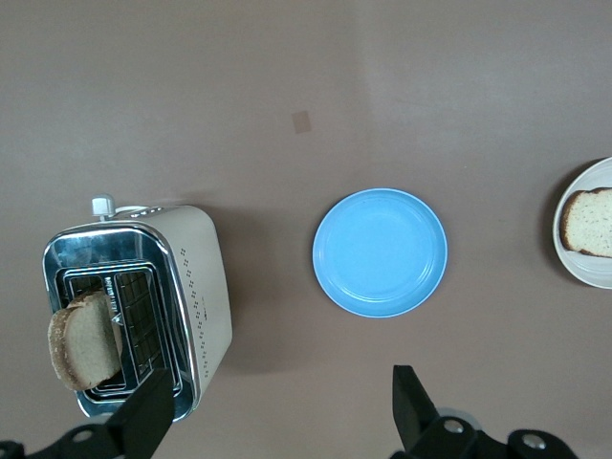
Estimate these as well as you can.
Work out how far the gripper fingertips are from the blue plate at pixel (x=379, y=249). The blue plate at pixel (x=379, y=249) sits 41.9 centimeters from the gripper's fingertips.
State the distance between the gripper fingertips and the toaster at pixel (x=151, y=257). The distance from the fingertips to the toaster at pixel (x=151, y=257) is 28.5 centimeters.
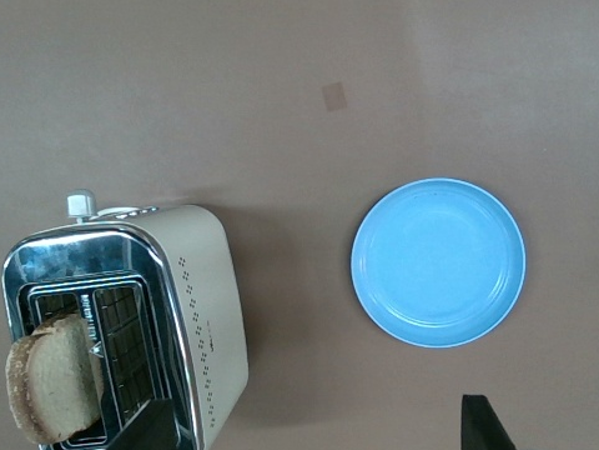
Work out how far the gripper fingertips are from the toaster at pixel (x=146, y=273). The toaster at pixel (x=146, y=273) sits 29.1 centimeters from the gripper's fingertips.
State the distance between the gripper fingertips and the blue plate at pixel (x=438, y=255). The distance from the fingertips to the blue plate at pixel (x=438, y=255) is 42.0 centimeters.
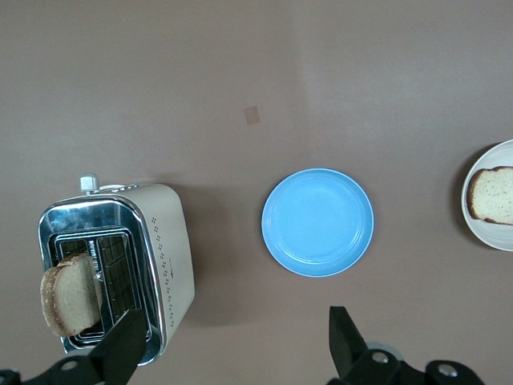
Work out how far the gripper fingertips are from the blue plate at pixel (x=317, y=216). The blue plate at pixel (x=317, y=216) sits 42.2 centimeters from the gripper's fingertips.
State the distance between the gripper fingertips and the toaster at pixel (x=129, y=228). The distance from the fingertips to the toaster at pixel (x=129, y=228) is 29.0 centimeters.
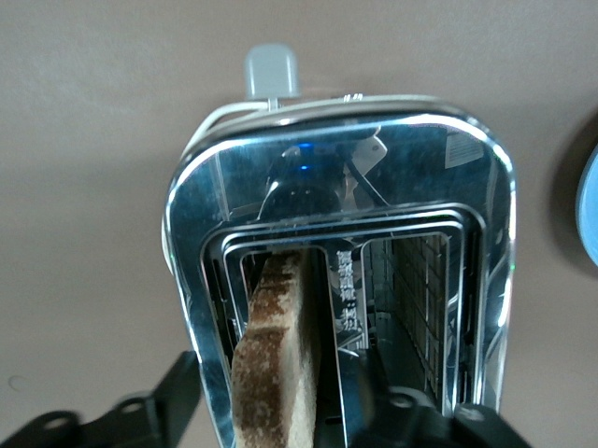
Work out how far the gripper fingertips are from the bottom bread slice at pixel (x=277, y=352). The bottom bread slice at pixel (x=277, y=352) sits 2.9 centimeters from the gripper's fingertips.
